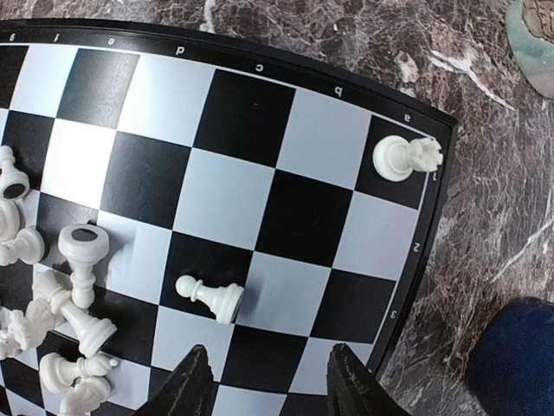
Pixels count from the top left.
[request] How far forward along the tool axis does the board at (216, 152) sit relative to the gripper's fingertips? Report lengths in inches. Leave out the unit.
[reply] 1.6
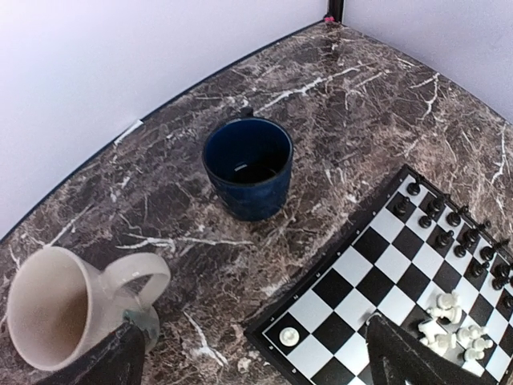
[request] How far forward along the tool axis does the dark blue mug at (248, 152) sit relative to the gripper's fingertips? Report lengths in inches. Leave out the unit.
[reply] 9.8
